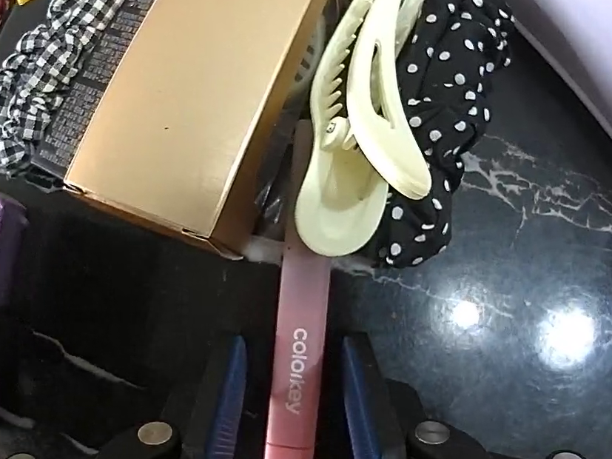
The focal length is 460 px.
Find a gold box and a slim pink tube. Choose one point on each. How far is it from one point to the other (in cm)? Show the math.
Gold box: pixel (206, 75), depth ≈ 10.5 cm
Slim pink tube: pixel (294, 386), depth ≈ 11.4 cm
Gap across the image ≈ 8.1 cm
Depth gap = 11.4 - 10.5 = 0.9 cm
Total distance = √(gap across the image² + depth gap²) = √(8.1² + 0.9²) = 8.1 cm
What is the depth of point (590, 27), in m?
0.11
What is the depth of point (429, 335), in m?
0.12
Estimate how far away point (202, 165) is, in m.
0.10
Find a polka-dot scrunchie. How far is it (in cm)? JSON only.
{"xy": [458, 60], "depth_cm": 11.3}
